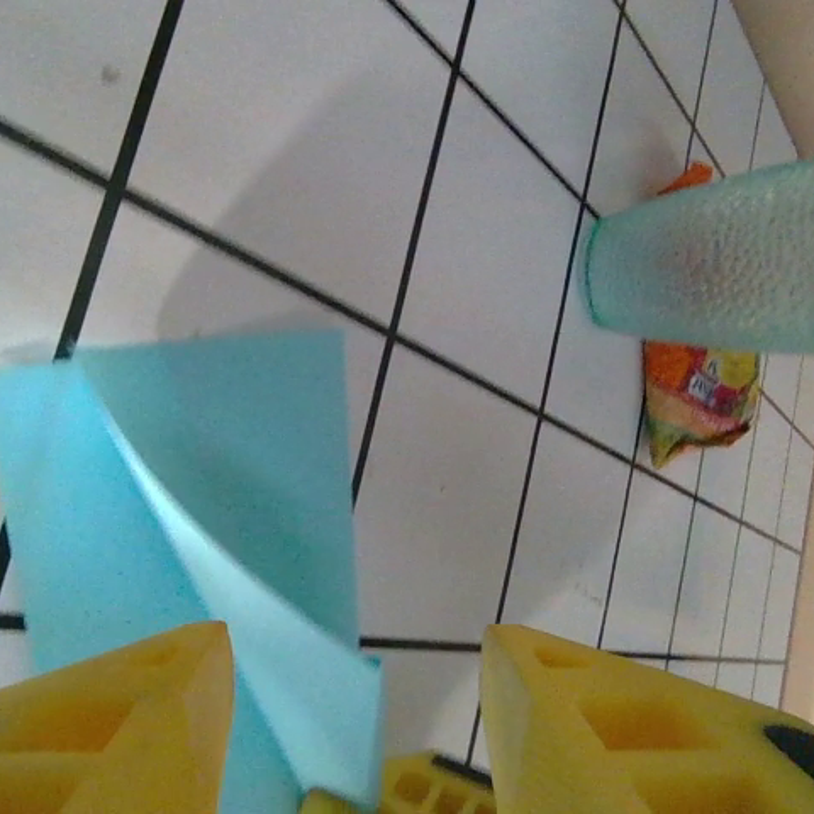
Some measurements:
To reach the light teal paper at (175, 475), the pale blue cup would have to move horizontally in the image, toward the left.
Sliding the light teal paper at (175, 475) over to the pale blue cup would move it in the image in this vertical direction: up.
